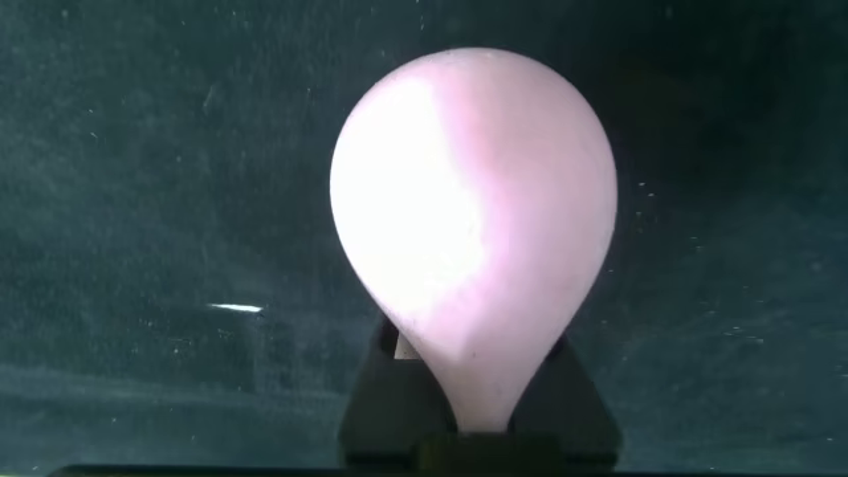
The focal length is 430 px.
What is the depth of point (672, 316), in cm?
14.4
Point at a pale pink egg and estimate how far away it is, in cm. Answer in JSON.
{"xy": [473, 211], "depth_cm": 7.3}
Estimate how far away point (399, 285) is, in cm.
8.1
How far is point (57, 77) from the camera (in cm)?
10.1
